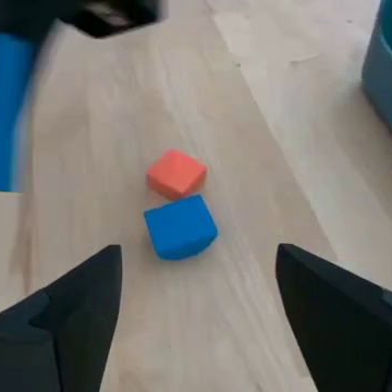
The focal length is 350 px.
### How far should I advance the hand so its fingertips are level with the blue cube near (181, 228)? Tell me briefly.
Around 9.3 cm forward.

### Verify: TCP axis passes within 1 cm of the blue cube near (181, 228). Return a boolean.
False

